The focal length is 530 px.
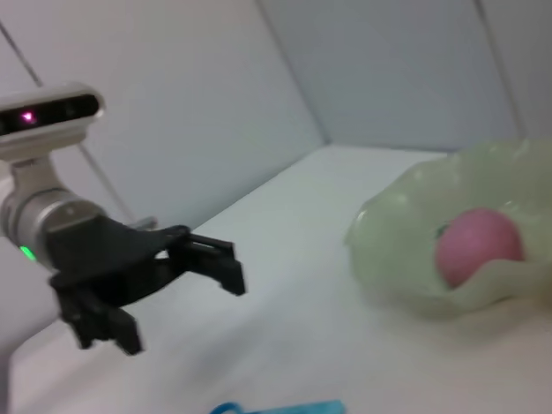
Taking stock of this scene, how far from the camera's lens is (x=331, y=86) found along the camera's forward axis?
2.650 ft

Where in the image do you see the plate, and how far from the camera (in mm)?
[392, 252], 481 mm

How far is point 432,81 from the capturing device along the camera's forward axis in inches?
24.43

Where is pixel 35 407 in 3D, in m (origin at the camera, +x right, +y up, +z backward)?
(-0.262, -0.218, -0.590)

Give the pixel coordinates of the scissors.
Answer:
(278, 411)

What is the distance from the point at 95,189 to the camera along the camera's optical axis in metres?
0.818

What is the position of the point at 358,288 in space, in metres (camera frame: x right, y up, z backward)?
(0.077, -0.076, -0.498)

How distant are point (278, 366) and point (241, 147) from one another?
493mm

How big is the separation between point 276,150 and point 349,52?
23.7cm

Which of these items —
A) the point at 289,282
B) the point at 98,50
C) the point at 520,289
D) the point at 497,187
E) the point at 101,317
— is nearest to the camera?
the point at 101,317

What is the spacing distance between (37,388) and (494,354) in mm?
512

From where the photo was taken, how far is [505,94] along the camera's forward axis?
1.788 ft

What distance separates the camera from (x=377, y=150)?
2.602 feet

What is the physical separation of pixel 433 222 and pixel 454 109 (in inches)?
7.05

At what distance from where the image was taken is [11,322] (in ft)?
2.565

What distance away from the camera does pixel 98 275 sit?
342mm

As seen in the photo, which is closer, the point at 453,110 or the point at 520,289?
the point at 520,289

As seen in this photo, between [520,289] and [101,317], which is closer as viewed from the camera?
[101,317]

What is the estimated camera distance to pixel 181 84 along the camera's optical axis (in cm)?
83.0
